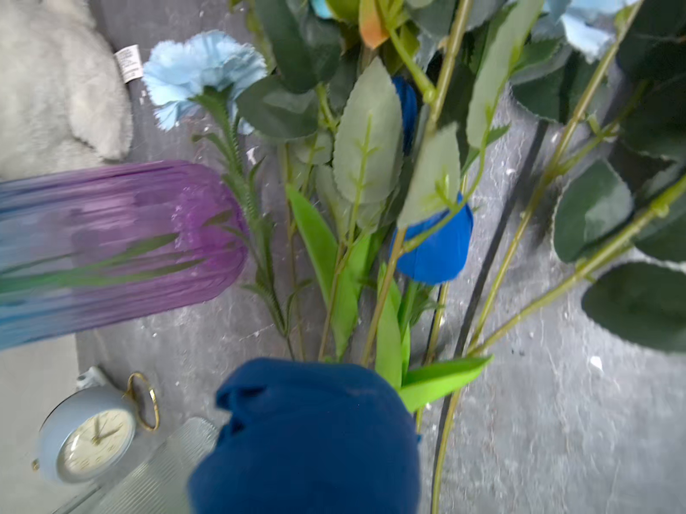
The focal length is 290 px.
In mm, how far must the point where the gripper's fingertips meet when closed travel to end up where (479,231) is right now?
113

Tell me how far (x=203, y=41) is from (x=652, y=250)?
225mm

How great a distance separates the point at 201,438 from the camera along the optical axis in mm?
309

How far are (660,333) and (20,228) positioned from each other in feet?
0.873

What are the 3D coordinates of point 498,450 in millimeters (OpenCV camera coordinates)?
(90, 105, 176)

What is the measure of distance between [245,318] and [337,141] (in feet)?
0.579

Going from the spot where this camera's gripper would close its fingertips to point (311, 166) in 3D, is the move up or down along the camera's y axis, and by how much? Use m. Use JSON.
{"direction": "up", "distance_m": 0.096}

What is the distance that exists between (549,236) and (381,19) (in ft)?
0.388

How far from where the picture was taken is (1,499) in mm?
457

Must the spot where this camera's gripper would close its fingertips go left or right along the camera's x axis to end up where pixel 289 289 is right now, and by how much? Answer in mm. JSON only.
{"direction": "left", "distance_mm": 38}

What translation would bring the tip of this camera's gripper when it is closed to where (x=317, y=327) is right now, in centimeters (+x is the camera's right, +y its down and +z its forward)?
(-1.6, 0.2, 12.0)

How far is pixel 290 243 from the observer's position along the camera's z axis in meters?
0.204

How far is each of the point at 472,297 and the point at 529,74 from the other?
0.103 m

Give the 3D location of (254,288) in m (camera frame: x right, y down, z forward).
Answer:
(-0.072, 0.023, 0.231)

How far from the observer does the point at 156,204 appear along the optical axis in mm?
180

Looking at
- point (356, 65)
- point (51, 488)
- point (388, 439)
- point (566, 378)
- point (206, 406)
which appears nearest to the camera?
point (388, 439)

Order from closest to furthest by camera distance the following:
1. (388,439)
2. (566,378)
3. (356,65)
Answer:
(388,439) < (356,65) < (566,378)

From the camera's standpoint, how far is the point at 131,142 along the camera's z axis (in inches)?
10.92

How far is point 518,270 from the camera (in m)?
0.151

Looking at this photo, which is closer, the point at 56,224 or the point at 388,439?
the point at 388,439

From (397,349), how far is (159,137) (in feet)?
0.888

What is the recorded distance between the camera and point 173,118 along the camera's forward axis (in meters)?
0.175

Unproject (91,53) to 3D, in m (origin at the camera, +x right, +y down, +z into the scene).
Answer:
(-0.216, -0.163, 0.231)

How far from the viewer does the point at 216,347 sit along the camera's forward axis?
281mm

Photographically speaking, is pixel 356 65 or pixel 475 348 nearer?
pixel 356 65

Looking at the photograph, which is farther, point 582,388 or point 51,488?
point 51,488

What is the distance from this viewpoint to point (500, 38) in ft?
0.277
